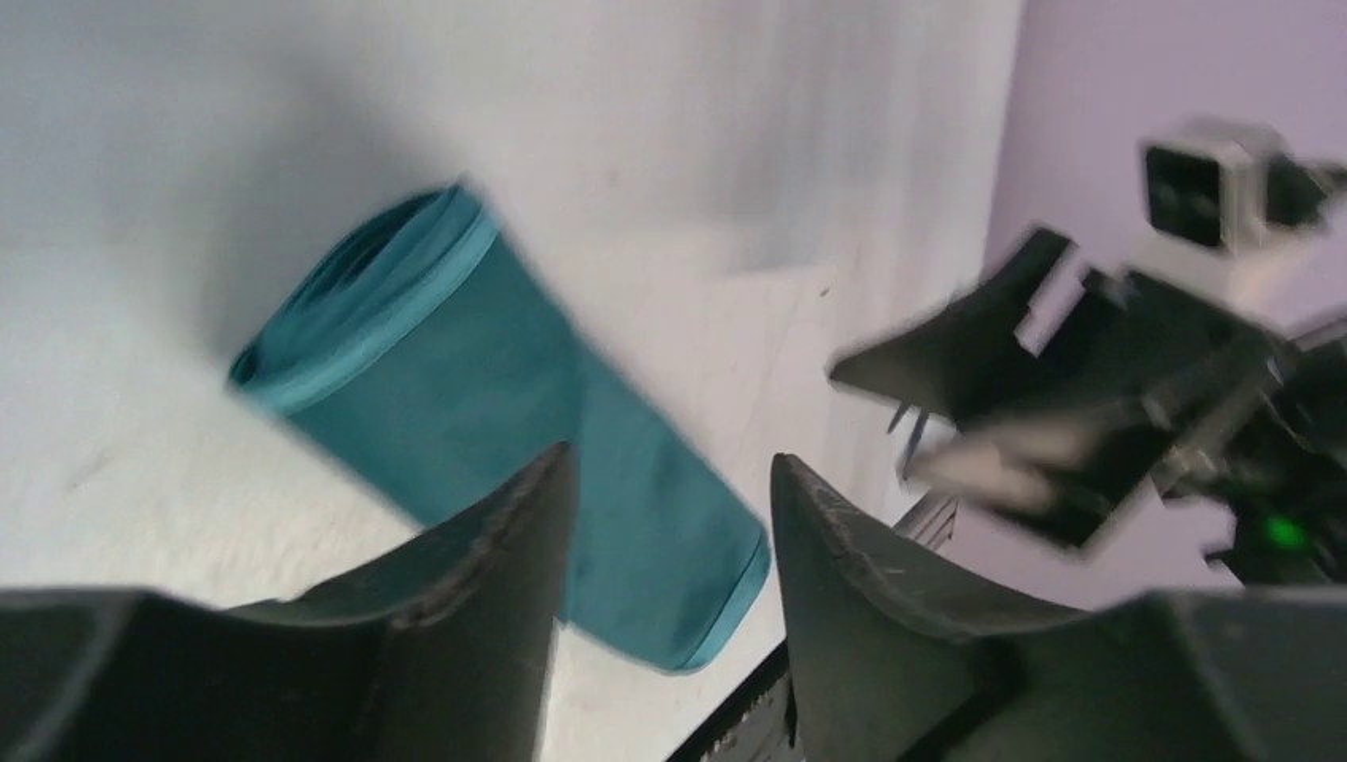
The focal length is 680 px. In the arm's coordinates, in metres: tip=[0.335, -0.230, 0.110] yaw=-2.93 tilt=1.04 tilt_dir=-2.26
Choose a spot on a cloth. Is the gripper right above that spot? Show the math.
Cloth: at (418, 357)
Where the gripper would land: (441, 392)
Offset right in the image ≈ -0.006 m
Offset up in the image ≈ 0.011 m
Image right, in the arm's axes = (cos(yaw), sin(yaw)) = (cos(-2.93), sin(-2.93)) = (-0.978, -0.210)
Image up, in the arm's axes = (-sin(yaw), cos(yaw)) = (0.210, -0.978)
Move = offset right * image right + offset up * image up = -0.006 * (-0.978, -0.210) + 0.011 * (0.210, -0.978) = (0.008, -0.009) m
Goal = tip + move = (0.335, -0.230) + (0.008, -0.009) = (0.343, -0.239) m
Length of the move = sqrt(0.008^2 + (-0.009)^2) = 0.012 m
Lined up (within 0.02 m)? 0.012 < 0.02, so yes
